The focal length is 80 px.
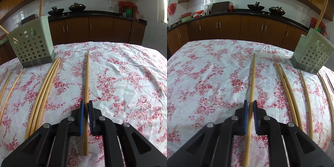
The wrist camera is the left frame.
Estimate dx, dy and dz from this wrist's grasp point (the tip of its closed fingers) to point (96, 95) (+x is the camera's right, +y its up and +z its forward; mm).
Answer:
(18, 15, 11)

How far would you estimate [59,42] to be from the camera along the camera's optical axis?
119.5 cm

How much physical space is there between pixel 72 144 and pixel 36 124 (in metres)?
0.068

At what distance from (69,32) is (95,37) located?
17.73 inches

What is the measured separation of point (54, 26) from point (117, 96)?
4.460 ft

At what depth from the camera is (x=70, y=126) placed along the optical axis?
0.224ft

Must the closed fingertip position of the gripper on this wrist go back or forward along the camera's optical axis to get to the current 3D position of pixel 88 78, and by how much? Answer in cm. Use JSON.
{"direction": "forward", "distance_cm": 3.6}

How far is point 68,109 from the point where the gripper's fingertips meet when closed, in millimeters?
31

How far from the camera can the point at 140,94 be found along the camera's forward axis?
13.1 cm

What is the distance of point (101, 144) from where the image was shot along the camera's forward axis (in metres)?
0.085

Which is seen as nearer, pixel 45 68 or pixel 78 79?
pixel 78 79

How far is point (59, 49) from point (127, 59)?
0.249 metres

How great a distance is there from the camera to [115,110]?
0.118 m

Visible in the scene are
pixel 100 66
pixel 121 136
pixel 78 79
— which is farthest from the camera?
pixel 100 66

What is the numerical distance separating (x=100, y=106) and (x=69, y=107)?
5.3cm

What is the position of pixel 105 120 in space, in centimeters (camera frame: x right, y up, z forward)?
(2.2, -3.7, 6.9)

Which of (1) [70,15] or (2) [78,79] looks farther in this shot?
(1) [70,15]

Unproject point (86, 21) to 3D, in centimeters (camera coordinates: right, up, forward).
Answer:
(4.3, 96.6, 95.6)

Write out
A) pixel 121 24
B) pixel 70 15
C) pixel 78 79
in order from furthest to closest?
pixel 121 24, pixel 70 15, pixel 78 79

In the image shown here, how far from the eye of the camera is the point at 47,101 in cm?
13.7

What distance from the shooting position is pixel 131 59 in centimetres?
21.8

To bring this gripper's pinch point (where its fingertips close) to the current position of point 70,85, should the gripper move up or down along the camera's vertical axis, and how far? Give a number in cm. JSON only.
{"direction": "up", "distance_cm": 3.1}

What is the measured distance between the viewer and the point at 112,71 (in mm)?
180

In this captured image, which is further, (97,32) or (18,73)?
(97,32)

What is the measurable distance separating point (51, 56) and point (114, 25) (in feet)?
4.371

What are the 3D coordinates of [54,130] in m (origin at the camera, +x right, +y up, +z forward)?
(-0.029, -0.045, 0.064)
